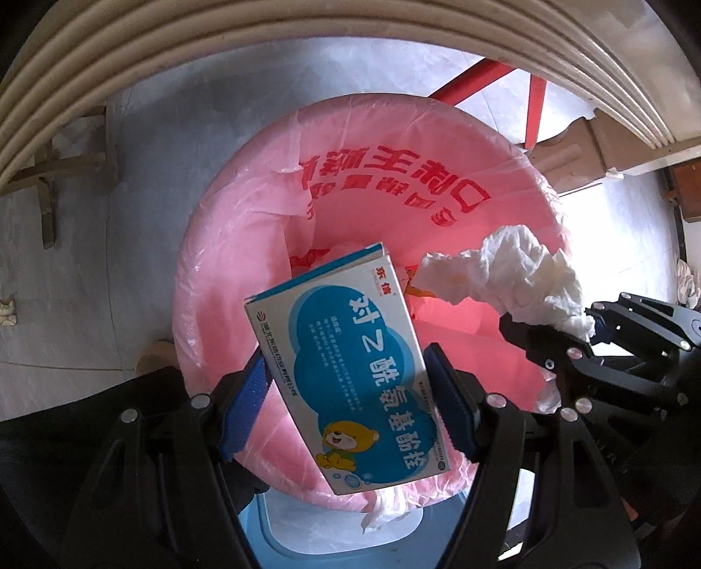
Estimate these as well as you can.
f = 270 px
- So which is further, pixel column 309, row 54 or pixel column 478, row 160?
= pixel column 309, row 54
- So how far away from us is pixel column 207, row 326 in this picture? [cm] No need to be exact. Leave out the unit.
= 12
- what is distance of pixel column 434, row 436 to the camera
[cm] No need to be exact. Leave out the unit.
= 10
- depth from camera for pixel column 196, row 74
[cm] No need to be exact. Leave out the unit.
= 35
